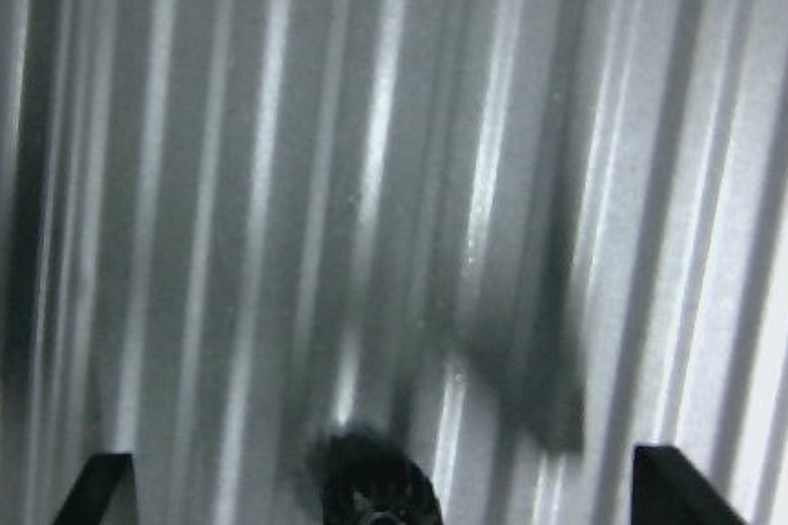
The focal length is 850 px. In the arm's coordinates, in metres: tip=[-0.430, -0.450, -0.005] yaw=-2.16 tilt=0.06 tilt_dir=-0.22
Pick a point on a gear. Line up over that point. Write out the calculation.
Gear: at (382, 514)
Spot straight below the gripper: (378, 472)
Offset right in the picture ~ 0.001 m
Offset up in the picture ~ -0.005 m
Picture right, in the arm's axes = (cos(yaw), sin(yaw)) = (cos(-2.16), sin(-2.16)) = (-0.556, -0.831)
Picture up, in the arm's axes = (-sin(yaw), cos(yaw)) = (0.831, -0.556)
Move = offset right * picture right + offset up * picture up = 0.001 * (-0.556, -0.831) + (-0.005) * (0.831, -0.556) = (-0.005, 0.002) m
Target = tip + move = (-0.430, -0.450) + (-0.005, 0.002) = (-0.435, -0.448) m
Length of the move = sqrt((-0.005)**2 + 0.002**2) = 0.005 m
Lined up before the move (within 0.02 m)? 0.005 < 0.02, so yes
